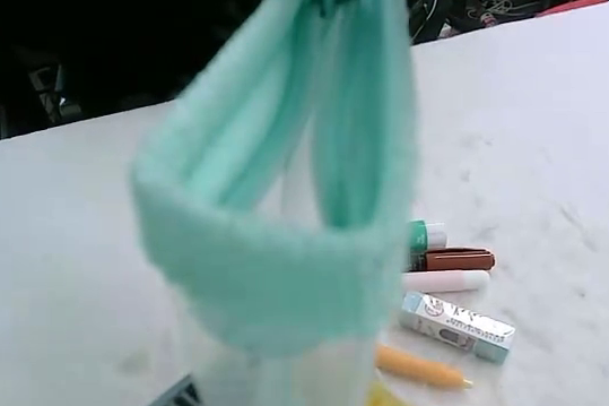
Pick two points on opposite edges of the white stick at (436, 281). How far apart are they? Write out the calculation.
Actual size ~ 5.2 cm
Edge pixels: (402, 281), (489, 281)
Apparent size = 489 - 402 = 87 px
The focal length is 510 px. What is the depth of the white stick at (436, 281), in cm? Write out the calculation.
Depth = focal length * actual size / apparent size = 510 * 5.2 / 87 = 30.5 cm
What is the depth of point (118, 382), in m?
0.281
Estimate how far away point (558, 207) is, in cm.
35.0
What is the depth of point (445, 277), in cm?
31.2
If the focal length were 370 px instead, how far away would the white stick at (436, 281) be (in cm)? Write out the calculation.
Depth = focal length * actual size / apparent size = 370 * 5.2 / 87 = 22.1 cm
